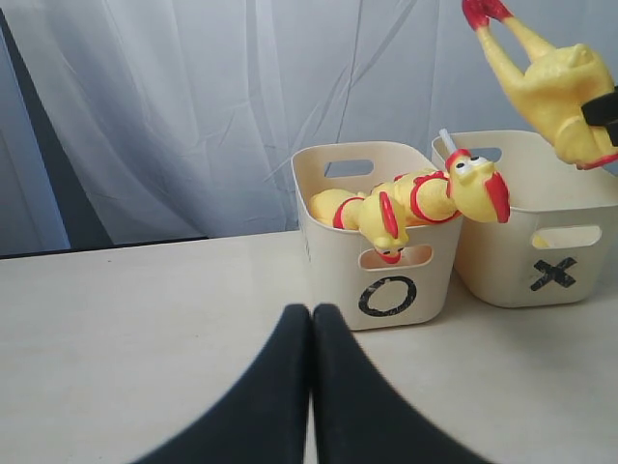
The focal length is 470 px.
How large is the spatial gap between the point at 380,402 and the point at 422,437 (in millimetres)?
11

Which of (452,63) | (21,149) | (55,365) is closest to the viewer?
(55,365)

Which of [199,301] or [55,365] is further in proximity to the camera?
[199,301]

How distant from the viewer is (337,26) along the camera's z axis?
0.753m

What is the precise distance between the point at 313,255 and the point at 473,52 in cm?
48.7

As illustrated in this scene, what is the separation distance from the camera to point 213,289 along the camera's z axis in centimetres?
62.9

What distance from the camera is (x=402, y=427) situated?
0.067m

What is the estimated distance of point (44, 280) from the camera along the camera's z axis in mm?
657

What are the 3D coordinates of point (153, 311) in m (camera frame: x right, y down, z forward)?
(-0.192, 0.126, 0.593)

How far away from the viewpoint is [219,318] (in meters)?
0.580

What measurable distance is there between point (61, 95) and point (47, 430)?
0.594m

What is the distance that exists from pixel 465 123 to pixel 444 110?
0.164 ft

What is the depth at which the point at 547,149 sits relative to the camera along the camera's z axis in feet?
2.343

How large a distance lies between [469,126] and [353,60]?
24.9 cm

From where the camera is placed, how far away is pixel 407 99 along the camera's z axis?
821mm

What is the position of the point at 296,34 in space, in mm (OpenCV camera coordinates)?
(-17, -278, 753)

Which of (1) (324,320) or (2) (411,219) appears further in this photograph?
(2) (411,219)

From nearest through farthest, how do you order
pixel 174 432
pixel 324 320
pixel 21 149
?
pixel 324 320 < pixel 174 432 < pixel 21 149

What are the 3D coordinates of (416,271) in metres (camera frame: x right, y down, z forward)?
(0.117, 0.065, 0.510)

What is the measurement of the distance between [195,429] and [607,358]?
57.3 cm

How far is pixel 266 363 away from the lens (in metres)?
0.087

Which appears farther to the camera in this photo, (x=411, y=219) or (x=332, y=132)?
(x=332, y=132)

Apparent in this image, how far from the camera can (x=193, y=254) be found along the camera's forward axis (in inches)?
27.72
